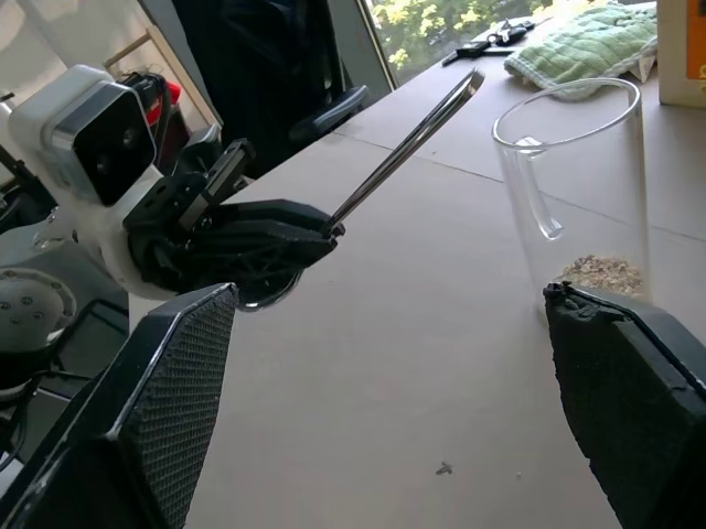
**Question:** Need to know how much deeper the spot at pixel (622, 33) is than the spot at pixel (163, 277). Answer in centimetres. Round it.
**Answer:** 24 cm

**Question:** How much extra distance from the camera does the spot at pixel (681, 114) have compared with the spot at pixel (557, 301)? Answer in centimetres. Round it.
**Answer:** 27 cm

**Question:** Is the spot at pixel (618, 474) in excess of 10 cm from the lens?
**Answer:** no

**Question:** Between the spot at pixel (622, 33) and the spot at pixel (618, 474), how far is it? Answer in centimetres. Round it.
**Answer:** 54 cm

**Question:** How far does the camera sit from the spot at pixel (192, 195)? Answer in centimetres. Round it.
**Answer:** 20 cm

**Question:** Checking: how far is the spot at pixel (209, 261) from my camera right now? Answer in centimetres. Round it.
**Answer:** 21 cm

